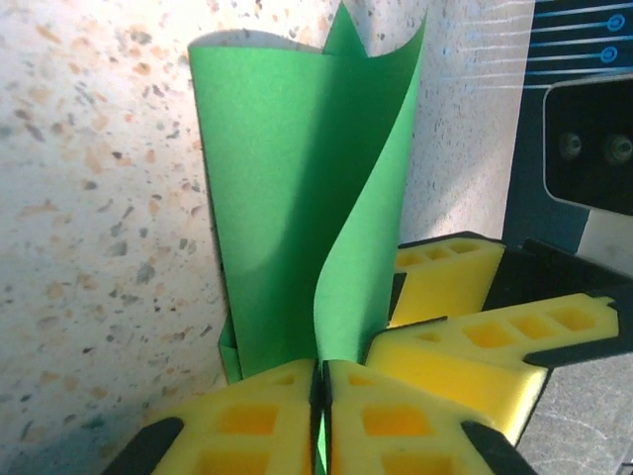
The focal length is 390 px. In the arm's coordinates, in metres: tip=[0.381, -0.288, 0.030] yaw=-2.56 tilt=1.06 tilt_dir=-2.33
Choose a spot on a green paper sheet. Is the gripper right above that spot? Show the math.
Green paper sheet: at (307, 131)
Where the gripper would land: (280, 363)
Error right in the picture ~ 0.012 m
Error up in the picture ~ 0.059 m
Picture right, in the arm's axes = (cos(yaw), sin(yaw)) = (cos(-2.56), sin(-2.56)) = (-0.836, -0.549)
Picture up, in the arm's axes = (-sin(yaw), cos(yaw)) = (0.549, -0.836)
Move = error right * picture right + error up * picture up = 0.012 * (-0.836, -0.549) + 0.059 * (0.549, -0.836) = (0.022, -0.056) m
New position = tip + move = (0.381, -0.288) + (0.022, -0.056) = (0.403, -0.344) m
Distance to move = sqrt(0.022**2 + (-0.056)**2) = 0.060 m
Lined up (within 0.02 m)? 0.060 >= 0.02, so no
